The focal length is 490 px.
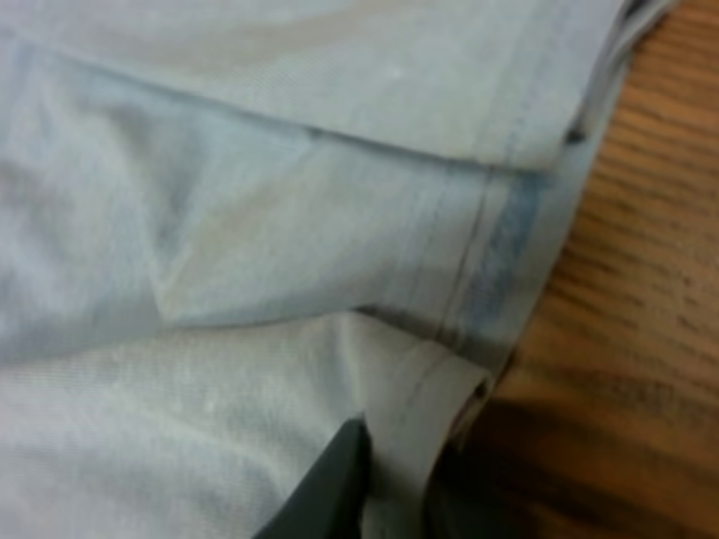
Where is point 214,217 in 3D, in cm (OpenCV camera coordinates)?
(-4.0, -1.4, 13.8)

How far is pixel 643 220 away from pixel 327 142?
0.255 ft

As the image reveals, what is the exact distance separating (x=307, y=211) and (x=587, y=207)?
0.224 feet

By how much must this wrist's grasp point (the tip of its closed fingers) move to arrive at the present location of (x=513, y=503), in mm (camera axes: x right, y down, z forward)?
(28, 17, 10)

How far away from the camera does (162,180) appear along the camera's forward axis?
0.15 metres

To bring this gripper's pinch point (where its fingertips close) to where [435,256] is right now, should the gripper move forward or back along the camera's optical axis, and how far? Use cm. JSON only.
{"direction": "forward", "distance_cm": 2.0}

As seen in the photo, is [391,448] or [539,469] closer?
[391,448]

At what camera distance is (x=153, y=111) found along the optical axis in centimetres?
14.9

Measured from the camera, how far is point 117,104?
0.15 m

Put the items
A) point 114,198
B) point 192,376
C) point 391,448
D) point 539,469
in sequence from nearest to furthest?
point 391,448 < point 539,469 < point 192,376 < point 114,198

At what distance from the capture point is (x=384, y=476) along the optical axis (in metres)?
0.08

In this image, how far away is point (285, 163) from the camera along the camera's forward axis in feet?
0.43

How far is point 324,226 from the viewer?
0.414ft

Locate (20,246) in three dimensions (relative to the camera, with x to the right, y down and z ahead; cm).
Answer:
(-11.0, -0.8, 16.4)

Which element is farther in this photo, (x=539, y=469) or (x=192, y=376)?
(x=192, y=376)

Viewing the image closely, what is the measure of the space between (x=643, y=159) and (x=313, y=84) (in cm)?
8.0

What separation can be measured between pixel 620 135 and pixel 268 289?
9.2 cm

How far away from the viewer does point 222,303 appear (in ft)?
0.44

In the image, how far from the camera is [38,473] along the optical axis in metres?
0.15

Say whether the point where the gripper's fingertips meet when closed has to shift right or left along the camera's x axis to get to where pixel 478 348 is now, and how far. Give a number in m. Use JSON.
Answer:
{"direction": "right", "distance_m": 0.021}

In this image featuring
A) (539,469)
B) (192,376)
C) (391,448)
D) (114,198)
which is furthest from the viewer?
(114,198)

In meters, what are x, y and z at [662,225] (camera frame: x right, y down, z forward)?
(0.064, -0.009, 0.098)

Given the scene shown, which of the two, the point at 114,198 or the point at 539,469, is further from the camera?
the point at 114,198

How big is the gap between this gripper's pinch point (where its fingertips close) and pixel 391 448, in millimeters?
13

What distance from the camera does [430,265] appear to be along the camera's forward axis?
115mm

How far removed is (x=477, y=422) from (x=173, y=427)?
80 millimetres

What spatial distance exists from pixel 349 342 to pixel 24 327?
114 millimetres
